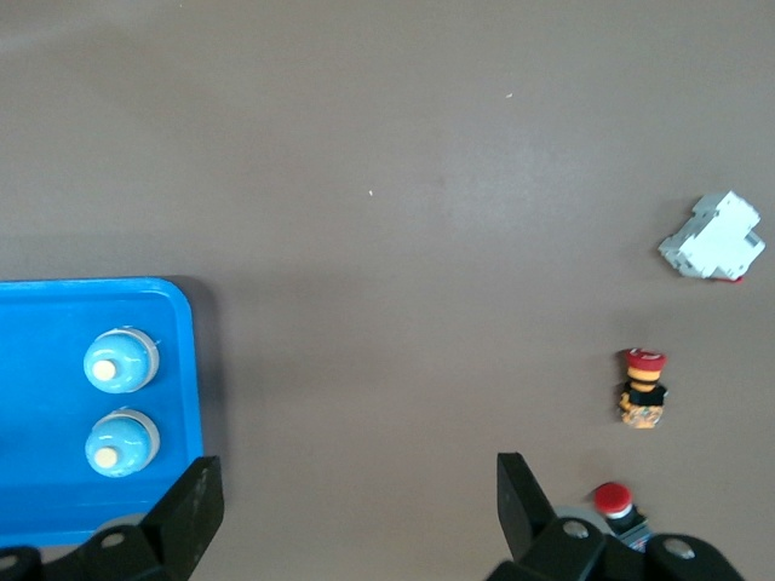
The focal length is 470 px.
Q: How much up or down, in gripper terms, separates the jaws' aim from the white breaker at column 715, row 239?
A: 7.8cm up
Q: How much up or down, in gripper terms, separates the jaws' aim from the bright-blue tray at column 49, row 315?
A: 0.2cm up
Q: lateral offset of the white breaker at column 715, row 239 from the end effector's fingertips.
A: 32.9cm to the right
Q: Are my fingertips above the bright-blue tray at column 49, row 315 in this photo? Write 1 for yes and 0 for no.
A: 0
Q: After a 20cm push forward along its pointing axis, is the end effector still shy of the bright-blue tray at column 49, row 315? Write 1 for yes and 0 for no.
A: 1
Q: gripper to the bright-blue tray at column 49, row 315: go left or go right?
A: left
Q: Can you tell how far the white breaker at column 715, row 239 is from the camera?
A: 45.1cm
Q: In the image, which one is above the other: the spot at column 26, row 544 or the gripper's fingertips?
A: the gripper's fingertips
